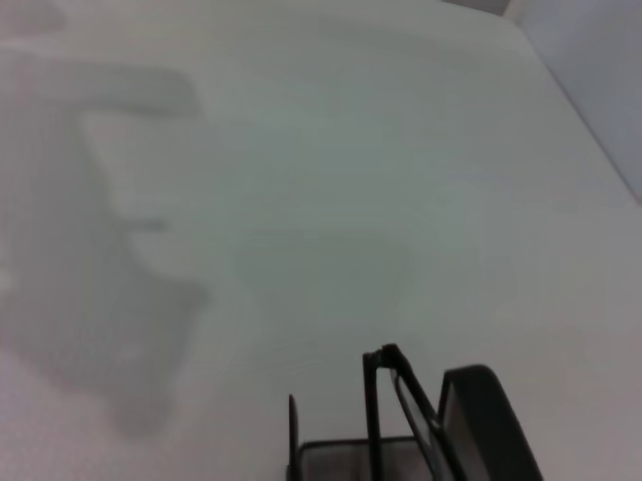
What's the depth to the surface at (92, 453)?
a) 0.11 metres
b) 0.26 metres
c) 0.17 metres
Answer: b
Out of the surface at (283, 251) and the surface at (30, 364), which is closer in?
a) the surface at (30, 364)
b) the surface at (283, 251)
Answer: a
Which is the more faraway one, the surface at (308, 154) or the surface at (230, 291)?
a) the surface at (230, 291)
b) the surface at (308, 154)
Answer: b
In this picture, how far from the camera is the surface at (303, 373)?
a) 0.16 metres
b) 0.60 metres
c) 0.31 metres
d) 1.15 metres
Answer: c
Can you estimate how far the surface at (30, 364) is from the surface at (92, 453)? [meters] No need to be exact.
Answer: 0.05 metres
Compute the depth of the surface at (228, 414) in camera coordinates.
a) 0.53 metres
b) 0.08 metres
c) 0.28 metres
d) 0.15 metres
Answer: c
